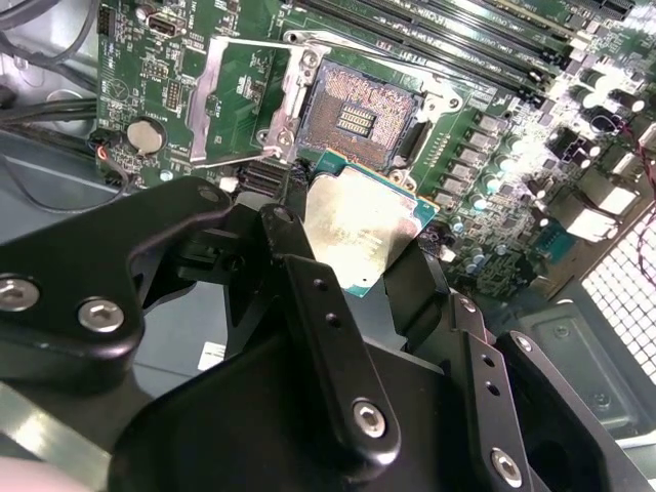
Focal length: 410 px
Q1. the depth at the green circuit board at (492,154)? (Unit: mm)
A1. 241 millimeters.

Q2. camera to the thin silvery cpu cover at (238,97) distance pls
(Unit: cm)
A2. 22.6 centimeters.

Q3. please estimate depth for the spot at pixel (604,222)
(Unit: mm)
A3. 232 millimeters.

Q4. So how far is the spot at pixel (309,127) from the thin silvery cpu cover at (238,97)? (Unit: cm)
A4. 4.3 centimeters.

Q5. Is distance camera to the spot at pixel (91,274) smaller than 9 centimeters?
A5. Yes.

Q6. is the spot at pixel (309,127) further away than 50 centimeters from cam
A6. No.

